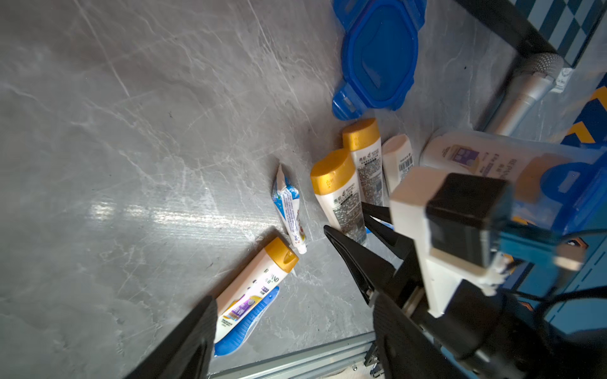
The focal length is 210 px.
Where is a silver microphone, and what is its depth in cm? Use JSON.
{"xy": [534, 79], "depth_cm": 28.6}
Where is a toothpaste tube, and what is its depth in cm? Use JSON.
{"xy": [285, 194], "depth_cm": 19.8}
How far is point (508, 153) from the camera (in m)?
0.219
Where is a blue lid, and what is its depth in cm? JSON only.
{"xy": [382, 24], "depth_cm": 18.9}
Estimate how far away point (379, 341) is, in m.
0.094
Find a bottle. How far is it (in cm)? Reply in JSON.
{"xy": [334, 177], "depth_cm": 17.1}
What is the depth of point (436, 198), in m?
0.103
